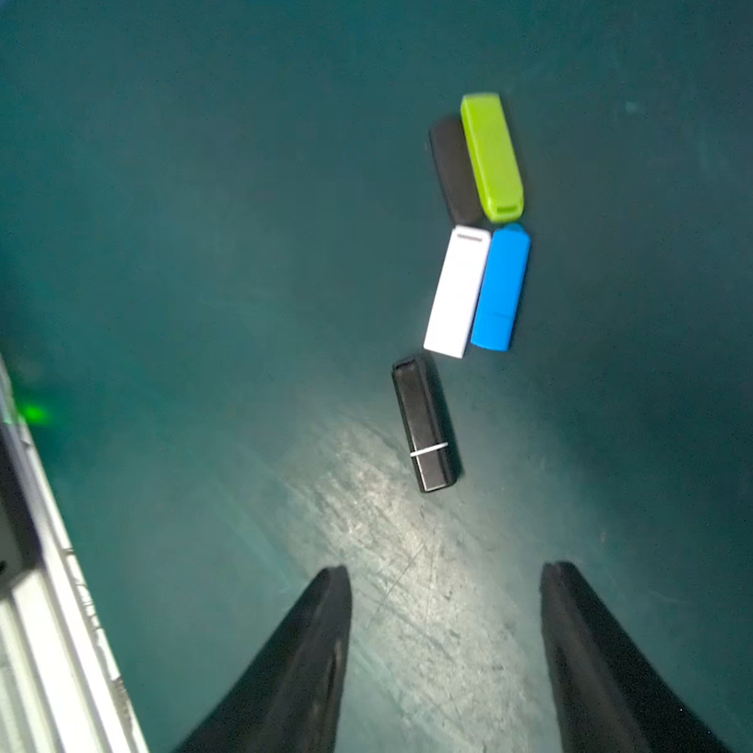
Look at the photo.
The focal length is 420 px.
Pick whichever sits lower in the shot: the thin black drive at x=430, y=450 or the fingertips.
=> the fingertips
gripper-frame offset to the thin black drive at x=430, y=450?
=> 3 millimeters left, 30 millimeters down and 90 millimeters forward
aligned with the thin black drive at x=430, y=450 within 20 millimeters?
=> no
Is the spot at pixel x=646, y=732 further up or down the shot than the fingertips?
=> down
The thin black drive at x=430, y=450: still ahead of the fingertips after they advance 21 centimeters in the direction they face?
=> no
